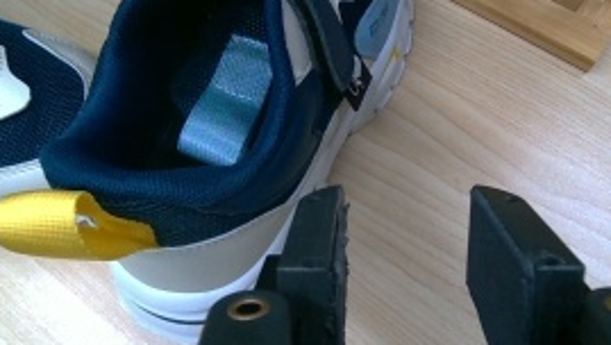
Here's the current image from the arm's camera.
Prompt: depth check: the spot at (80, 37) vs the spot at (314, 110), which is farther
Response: The spot at (80, 37)

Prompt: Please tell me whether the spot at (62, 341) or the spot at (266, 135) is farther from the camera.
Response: The spot at (62, 341)

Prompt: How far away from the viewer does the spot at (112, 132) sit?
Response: 16.3cm

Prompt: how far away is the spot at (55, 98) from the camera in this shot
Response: 21.3cm

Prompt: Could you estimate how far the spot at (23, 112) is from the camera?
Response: 21.0cm

